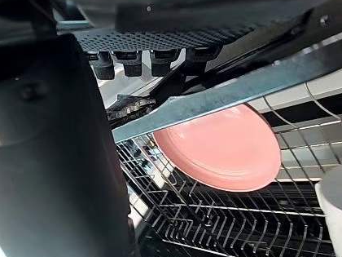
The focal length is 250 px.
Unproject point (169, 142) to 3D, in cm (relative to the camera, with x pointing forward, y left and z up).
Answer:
(41.8, 0.3, -2.3)

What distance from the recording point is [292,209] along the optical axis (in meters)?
0.444

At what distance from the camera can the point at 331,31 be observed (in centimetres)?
8.3

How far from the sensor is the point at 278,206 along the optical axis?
0.463 meters

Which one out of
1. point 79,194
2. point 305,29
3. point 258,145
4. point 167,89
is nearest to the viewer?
point 79,194

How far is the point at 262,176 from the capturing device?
36.7 centimetres

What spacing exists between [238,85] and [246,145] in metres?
0.269

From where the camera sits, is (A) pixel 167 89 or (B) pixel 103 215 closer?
(B) pixel 103 215

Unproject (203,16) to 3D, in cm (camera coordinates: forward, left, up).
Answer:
(6.1, -0.8, 2.8)

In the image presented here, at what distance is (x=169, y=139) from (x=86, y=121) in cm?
35.8

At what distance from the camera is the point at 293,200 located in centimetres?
45.2

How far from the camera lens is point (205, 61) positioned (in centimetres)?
11.4

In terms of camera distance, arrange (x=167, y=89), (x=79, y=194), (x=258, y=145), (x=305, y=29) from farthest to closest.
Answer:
(x=258, y=145) > (x=167, y=89) > (x=305, y=29) > (x=79, y=194)

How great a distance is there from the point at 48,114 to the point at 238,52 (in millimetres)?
87

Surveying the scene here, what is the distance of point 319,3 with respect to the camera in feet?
0.213

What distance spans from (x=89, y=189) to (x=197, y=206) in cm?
56.3

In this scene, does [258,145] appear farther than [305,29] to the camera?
Yes

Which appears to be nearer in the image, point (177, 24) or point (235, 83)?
point (177, 24)

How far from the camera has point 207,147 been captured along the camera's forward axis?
0.404m

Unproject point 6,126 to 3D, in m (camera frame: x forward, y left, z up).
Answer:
(0.046, 0.033, 0.000)

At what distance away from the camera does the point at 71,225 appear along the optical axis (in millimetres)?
59

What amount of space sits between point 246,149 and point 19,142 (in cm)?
35.0

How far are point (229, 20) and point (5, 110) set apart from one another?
0.187 feet
